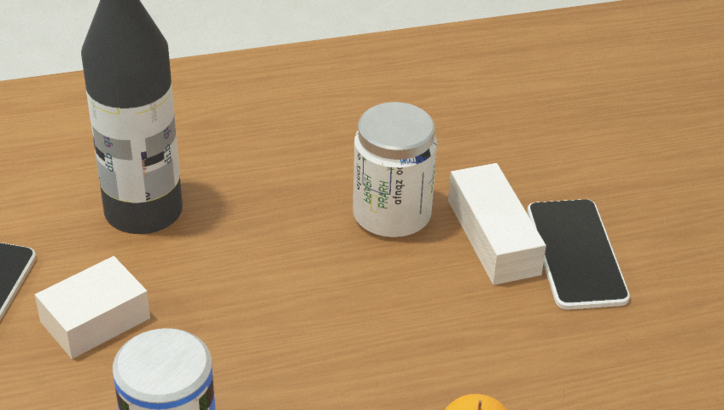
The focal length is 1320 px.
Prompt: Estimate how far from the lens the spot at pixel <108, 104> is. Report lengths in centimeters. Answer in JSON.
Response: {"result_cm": 115}

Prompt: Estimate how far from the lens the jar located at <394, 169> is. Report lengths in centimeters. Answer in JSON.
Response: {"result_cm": 119}

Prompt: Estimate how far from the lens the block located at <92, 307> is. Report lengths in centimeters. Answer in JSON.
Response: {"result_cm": 113}

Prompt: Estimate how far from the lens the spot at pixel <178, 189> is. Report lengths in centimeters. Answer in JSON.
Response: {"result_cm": 125}

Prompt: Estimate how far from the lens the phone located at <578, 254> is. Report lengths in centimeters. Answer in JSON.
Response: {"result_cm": 123}

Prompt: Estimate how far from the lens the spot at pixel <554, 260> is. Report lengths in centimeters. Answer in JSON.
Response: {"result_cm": 122}

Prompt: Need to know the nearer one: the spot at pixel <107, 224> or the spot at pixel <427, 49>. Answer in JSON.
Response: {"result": "spot at pixel <107, 224>"}

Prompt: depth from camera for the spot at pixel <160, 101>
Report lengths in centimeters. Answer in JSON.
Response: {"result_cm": 117}

